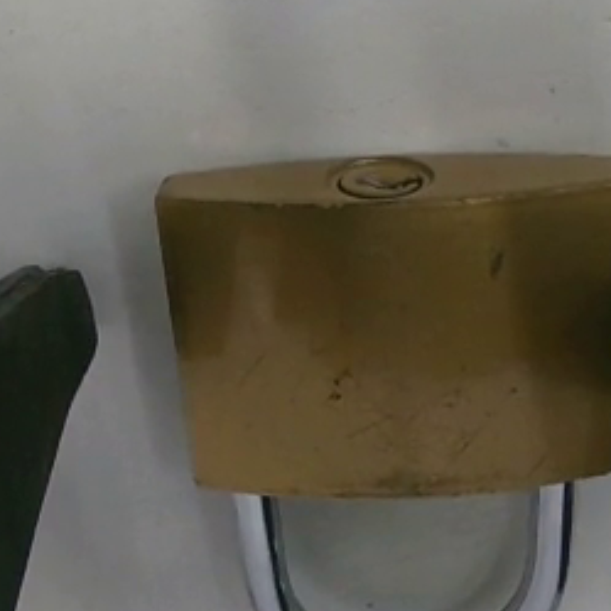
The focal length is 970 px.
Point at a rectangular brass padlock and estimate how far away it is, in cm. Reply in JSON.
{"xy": [398, 327], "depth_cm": 13.5}
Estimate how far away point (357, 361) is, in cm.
13.8
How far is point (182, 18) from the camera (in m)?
0.14
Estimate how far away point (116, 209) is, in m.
0.15
